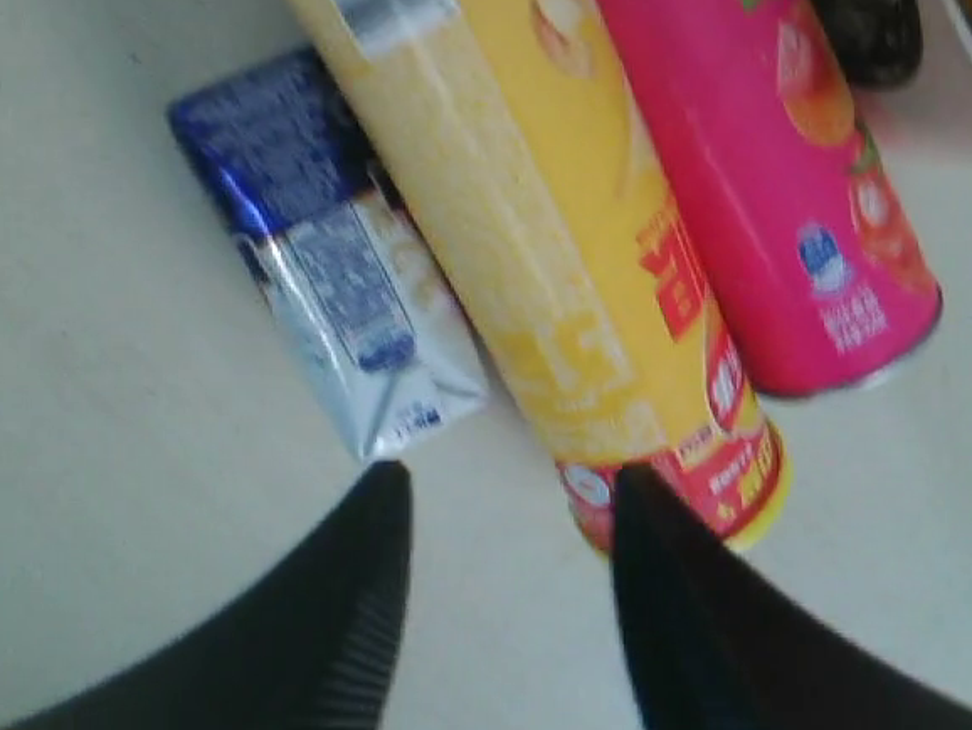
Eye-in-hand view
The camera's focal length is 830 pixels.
The z-distance from the camera to the carton at pixel x=328, y=253 is two hundred fifteen millimetres.
Aligning the claw with the carton at pixel x=328, y=253 in the gripper's own frame takes forty-nine millimetres to the left and eight millimetres up.
